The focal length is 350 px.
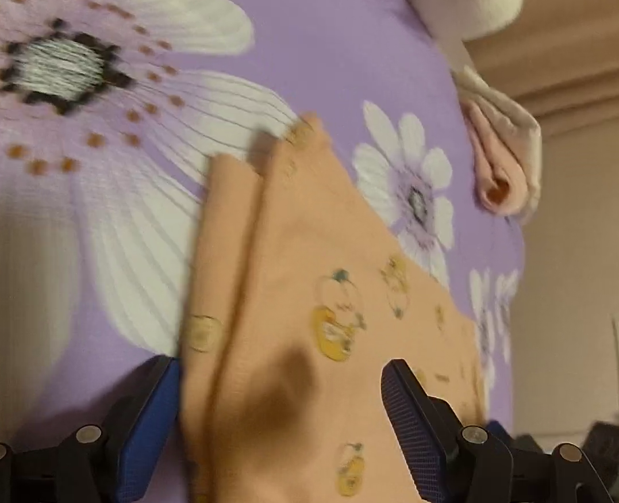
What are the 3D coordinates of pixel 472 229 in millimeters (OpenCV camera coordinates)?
(257, -37, 520)

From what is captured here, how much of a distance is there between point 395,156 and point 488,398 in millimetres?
430

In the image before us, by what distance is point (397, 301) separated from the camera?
239 mm

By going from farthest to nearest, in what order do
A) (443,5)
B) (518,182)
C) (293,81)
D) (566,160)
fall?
(566,160) → (518,182) → (443,5) → (293,81)

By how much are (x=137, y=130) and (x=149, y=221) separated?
37 millimetres

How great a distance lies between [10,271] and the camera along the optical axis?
7.1 centimetres

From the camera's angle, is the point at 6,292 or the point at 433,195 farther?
the point at 433,195

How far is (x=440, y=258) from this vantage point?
0.40 m

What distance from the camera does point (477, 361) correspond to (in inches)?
14.66

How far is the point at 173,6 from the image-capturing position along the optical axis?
0.14 metres

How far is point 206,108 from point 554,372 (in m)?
1.35

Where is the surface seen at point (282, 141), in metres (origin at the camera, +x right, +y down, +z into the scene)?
(-0.013, -0.054, 0.166)

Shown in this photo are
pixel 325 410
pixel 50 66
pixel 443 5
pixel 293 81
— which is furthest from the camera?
pixel 443 5

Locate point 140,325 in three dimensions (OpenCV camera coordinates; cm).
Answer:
(-5.3, 2.3, 10.1)

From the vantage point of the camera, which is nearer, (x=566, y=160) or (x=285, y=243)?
(x=285, y=243)

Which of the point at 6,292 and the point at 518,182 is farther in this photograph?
the point at 518,182

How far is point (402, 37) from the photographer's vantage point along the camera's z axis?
1.200 feet

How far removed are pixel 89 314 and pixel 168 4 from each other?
0.16 meters

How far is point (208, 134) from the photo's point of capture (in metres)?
0.15

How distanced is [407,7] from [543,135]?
4.639ft

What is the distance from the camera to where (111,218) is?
102 millimetres

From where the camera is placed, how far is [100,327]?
0.09 m

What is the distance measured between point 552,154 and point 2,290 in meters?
1.80
